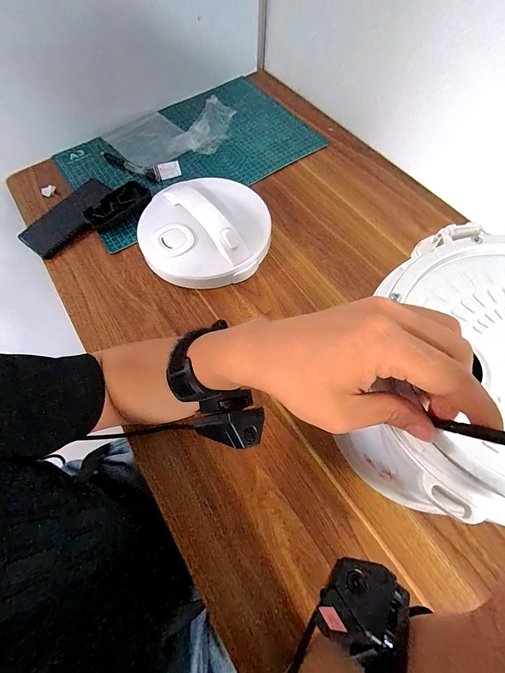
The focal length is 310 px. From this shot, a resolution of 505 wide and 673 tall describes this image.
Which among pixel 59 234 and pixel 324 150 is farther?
pixel 324 150

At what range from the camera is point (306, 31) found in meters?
0.685

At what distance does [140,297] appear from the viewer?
1.467ft

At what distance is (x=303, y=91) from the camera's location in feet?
2.625

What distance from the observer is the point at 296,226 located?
49.6 cm

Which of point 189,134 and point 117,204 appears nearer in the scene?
point 117,204

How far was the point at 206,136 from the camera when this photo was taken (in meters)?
0.568

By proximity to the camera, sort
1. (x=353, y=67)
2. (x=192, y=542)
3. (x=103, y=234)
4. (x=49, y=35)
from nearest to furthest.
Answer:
(x=192, y=542), (x=103, y=234), (x=49, y=35), (x=353, y=67)

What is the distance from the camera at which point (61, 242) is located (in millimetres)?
495

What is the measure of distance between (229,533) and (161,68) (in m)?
0.776

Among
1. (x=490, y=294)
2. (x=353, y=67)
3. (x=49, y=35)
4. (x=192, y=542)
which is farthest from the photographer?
(x=353, y=67)

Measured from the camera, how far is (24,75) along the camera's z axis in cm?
67.0

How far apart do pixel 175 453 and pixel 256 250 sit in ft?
0.956

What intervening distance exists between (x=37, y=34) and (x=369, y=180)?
649 mm

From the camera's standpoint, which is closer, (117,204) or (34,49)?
(117,204)

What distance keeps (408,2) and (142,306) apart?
0.898 meters

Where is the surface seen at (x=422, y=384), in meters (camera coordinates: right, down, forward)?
(0.080, 0.023, 0.144)

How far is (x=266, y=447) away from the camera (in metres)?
0.355

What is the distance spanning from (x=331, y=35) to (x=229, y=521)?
39.24 inches

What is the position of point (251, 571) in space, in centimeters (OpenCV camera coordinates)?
(-0.1, 23.6, 30.4)

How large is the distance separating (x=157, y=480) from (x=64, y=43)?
761mm

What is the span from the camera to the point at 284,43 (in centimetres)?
67.5

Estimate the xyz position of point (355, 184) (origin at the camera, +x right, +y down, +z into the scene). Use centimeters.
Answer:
(17.8, -25.9, 53.5)
